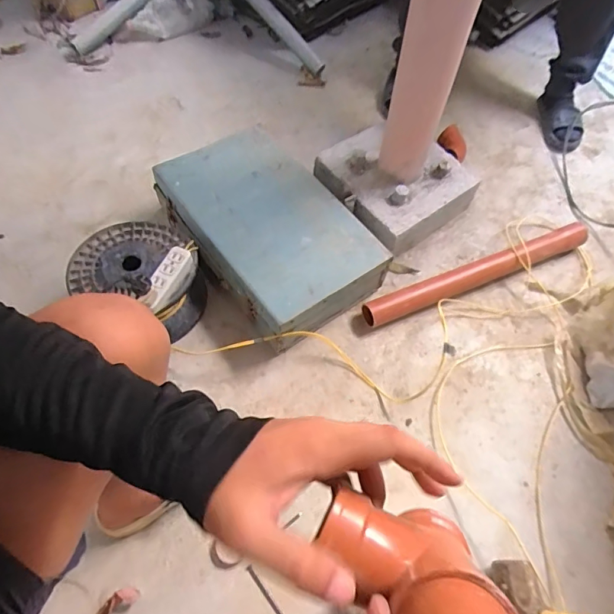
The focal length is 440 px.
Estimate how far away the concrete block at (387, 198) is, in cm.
111.8
